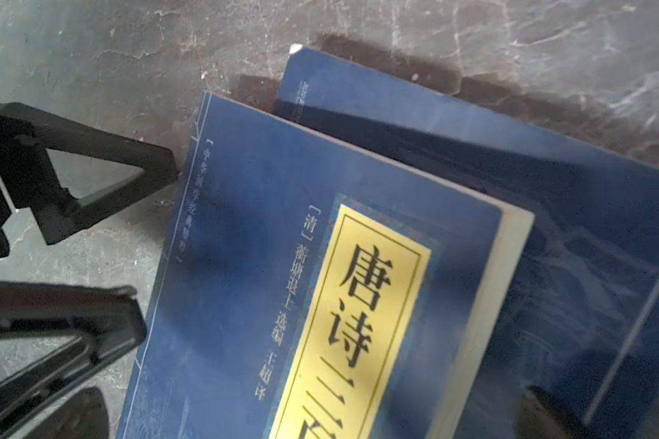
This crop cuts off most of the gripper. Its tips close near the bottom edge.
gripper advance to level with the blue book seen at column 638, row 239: 1.5 centimetres
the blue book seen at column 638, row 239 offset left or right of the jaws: 7.1 centimetres to the right
